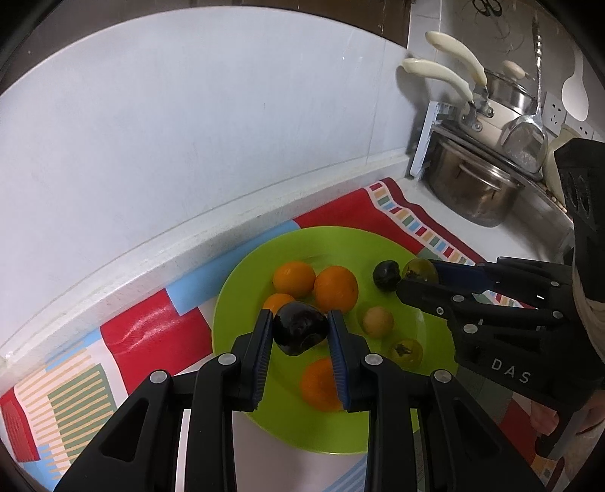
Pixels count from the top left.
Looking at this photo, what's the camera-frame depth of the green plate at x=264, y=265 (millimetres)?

~219 mm

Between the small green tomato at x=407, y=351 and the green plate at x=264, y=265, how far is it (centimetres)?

~14.7 cm

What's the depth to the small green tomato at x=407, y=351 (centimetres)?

~15.2 cm

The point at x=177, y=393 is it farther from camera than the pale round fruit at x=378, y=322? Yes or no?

no

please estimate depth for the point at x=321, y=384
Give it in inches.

~5.1 in

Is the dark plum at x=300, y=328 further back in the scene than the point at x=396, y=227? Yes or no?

no

